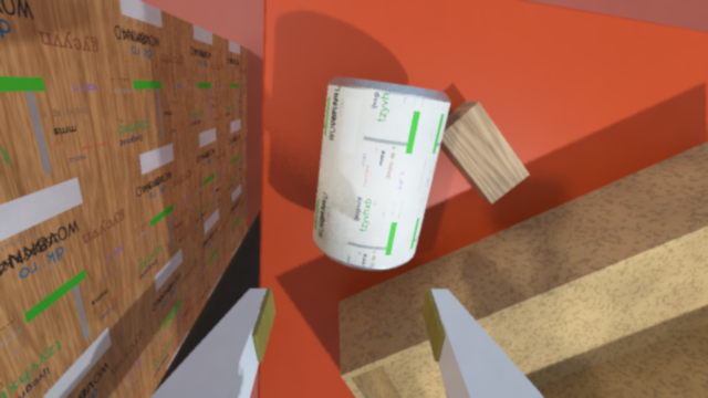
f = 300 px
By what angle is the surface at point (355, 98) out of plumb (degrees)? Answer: 53 deg
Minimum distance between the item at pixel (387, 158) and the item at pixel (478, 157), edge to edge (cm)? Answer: 0.9 cm
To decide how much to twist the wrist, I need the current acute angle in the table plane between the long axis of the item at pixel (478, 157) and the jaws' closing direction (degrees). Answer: 47 deg
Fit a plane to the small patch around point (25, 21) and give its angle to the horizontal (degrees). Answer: 90 deg
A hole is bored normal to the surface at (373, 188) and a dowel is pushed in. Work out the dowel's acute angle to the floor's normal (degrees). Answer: 9 deg
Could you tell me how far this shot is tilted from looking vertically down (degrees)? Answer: 21 deg
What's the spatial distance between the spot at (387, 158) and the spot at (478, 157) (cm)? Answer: 9.4 cm
